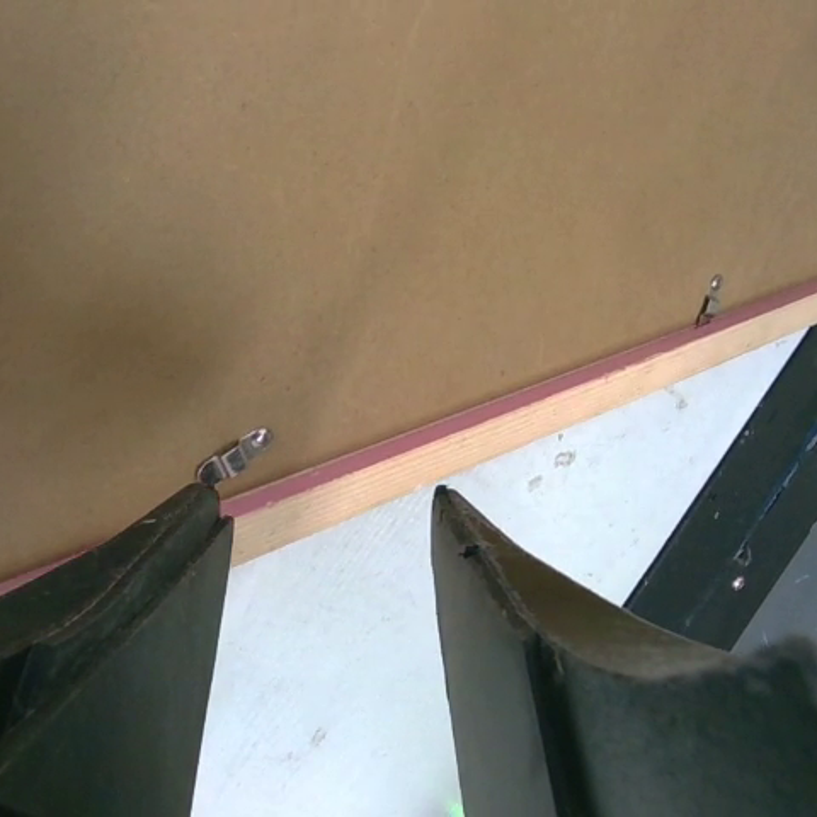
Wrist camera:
The side of the gripper that the small metal clip at [225, 463] is on is the left.
From the end effector fingertips to the board at [91, 234] it is 76 millimeters.
The approach-axis offset between the TCP and the small metal clip at [225, 463] is 34 millimeters.
